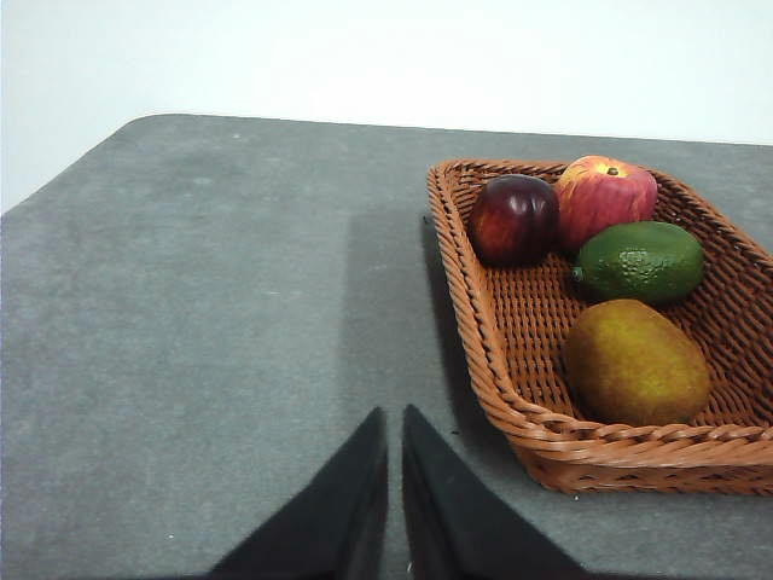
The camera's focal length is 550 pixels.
Operator: Would a rightward swipe starting at the red fruit at (513, 218), as seen by the camera, head toward the green fruit at (647, 262)?
Robot: Yes
Operator: Turned a quarter turn counterclockwise, would the red fruit at (513, 218) sit above the green fruit at (647, 262) in the picture?
Robot: No
